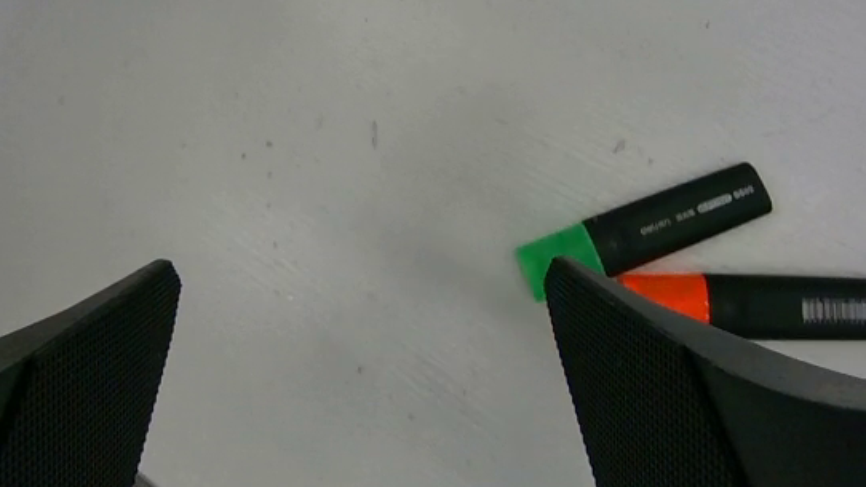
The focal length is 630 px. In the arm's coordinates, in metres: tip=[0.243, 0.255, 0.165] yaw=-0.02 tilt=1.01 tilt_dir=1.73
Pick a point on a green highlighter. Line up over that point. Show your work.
Green highlighter: pixel (651, 224)
Where the gripper would land: (456, 257)
Error right in the image ≈ 0.084 m
Error up in the image ≈ 0.014 m
Image right, in the arm's axes = (cos(yaw), sin(yaw)) = (cos(-0.02), sin(-0.02)) = (1.000, -0.020)
Image up, in the arm's axes = (-sin(yaw), cos(yaw)) = (0.020, 1.000)
Move = error right * image right + error up * image up = 0.084 * (1.000, -0.020) + 0.014 * (0.020, 1.000) = (0.084, 0.012) m
Goal = tip + move = (0.243, 0.255) + (0.084, 0.012) = (0.327, 0.267) m
Length of the move = sqrt(0.084^2 + 0.012^2) = 0.085 m
Lined up before moving (within 0.02 m)? 0.085 >= 0.02, so no
